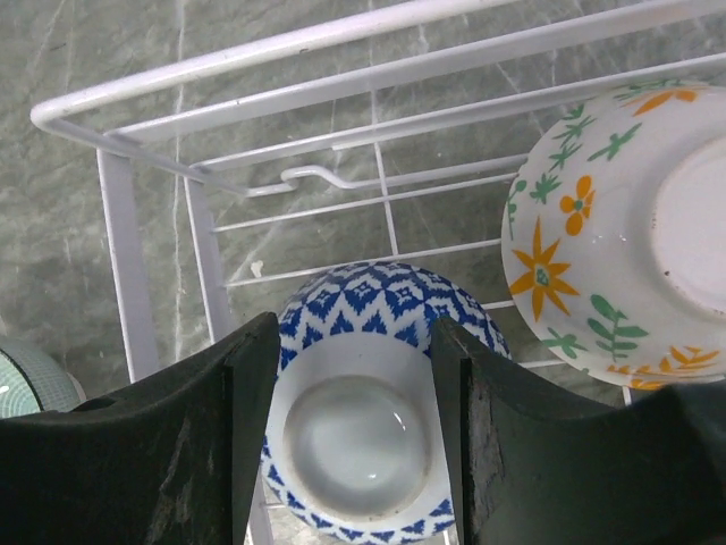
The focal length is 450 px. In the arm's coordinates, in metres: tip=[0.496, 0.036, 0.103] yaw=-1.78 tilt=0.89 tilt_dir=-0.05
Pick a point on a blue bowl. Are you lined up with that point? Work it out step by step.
Blue bowl: pixel (380, 300)
Where the gripper would land if it went straight down: (364, 318)
Error right in the picture ≈ 0.005 m
Error up in the picture ≈ 0.005 m
Picture right, in the arm's axes = (cos(yaw), sin(yaw)) = (cos(-1.78), sin(-1.78)) = (-0.208, -0.978)
Picture up, in the arm's axes = (-sin(yaw), cos(yaw)) = (0.978, -0.208)
Move = error right × picture right + error up × picture up = 0.005 × (-0.208, -0.978) + 0.005 × (0.978, -0.208) = (0.004, -0.006) m
Target = tip + move = (0.496, 0.036) + (0.004, -0.006) = (0.500, 0.030) m
Length of the move = √(0.004² + (-0.006)²) = 0.007 m
Lined up (within 0.02 m)? 0.007 < 0.02, so yes
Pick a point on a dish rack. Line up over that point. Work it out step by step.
Dish rack: pixel (123, 251)
Where the gripper would land if it went straight down: (364, 318)
Error right in the picture ≈ -0.079 m
Error up in the picture ≈ 0.022 m
Picture right, in the arm's axes = (cos(yaw), sin(yaw)) = (cos(-1.78), sin(-1.78)) = (-0.208, -0.978)
Picture up, in the arm's axes = (-sin(yaw), cos(yaw)) = (0.978, -0.208)
Move = error right × picture right + error up × picture up = -0.079 × (-0.208, -0.978) + 0.022 × (0.978, -0.208) = (0.038, 0.073) m
Target = tip + move = (0.496, 0.036) + (0.038, 0.073) = (0.534, 0.109) m
Length of the move = √(0.038² + 0.073²) = 0.082 m
Lined up before moving (within 0.02 m)? 0.082 ≥ 0.02, so no
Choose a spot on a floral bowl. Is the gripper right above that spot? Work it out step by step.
Floral bowl: pixel (590, 204)
Where the gripper would land if it went straight down: (364, 318)
Error right in the picture ≈ 0.073 m
Error up in the picture ≈ 0.038 m
Picture right, in the arm's axes = (cos(yaw), sin(yaw)) = (cos(-1.78), sin(-1.78)) = (-0.208, -0.978)
Picture up, in the arm's axes = (-sin(yaw), cos(yaw)) = (0.978, -0.208)
Move = error right × picture right + error up × picture up = 0.073 × (-0.208, -0.978) + 0.038 × (0.978, -0.208) = (0.022, -0.079) m
Target = tip + move = (0.496, 0.036) + (0.022, -0.079) = (0.518, -0.043) m
Length of the move = √(0.022² + (-0.079)²) = 0.082 m
Lined up (within 0.02 m)? 0.082 ≥ 0.02, so no
